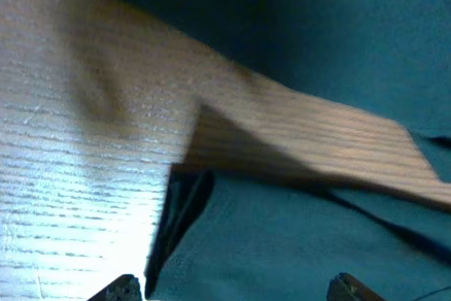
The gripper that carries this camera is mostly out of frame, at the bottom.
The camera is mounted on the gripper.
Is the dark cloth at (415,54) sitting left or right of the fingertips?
right
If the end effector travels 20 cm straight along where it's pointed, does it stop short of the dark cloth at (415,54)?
no
